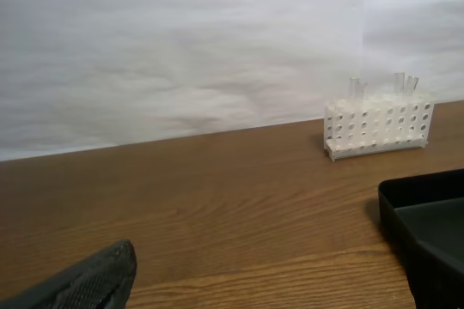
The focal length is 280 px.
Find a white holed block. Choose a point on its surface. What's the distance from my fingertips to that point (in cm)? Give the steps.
Where the fingertips would meet: at (269, 258), depth ≈ 9.6 cm
White holed block: at (376, 124), depth ≈ 48.2 cm
Forward = object depth - fingertip depth = 48.2 - 9.6 = 38.6 cm
Right of the fingertips ≈ 18.7 cm
Down from the fingertips ≈ -8.8 cm
Straight-line distance = √(forward² + right² + down²) = √(38.6² + 18.7² + (-8.8)²) = 43.8 cm
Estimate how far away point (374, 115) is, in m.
0.474
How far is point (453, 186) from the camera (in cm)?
36.8
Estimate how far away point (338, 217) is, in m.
0.364
